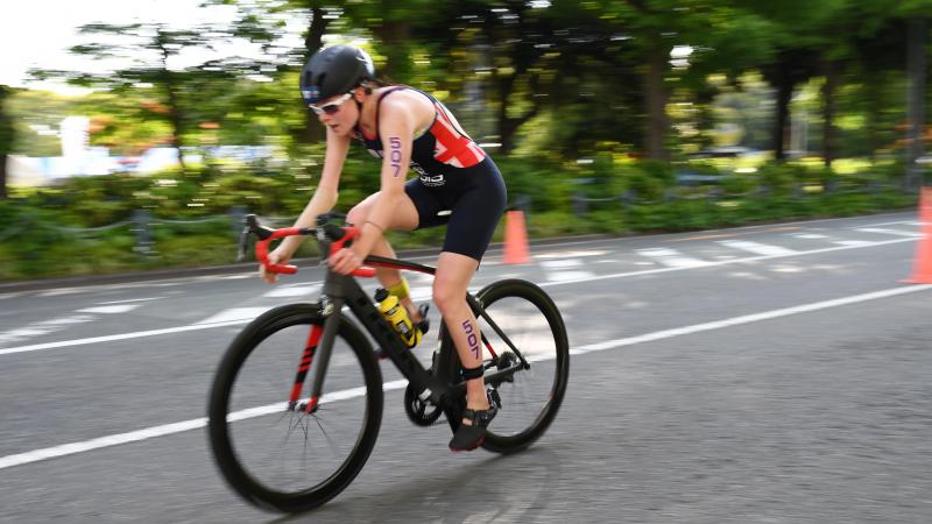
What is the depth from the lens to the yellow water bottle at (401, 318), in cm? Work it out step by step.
Edges: (376, 289), (419, 343)
Real span parallel to the image plane ≈ 27.9 cm
Span in pixels = √((419 − 376)² + (343 − 289)²) = 69 px
Focal length ≈ 990 px
Distance from the camera = focal length × real span ÷ span in pixels = 990 × 27.9 ÷ 69 = 400.3 cm
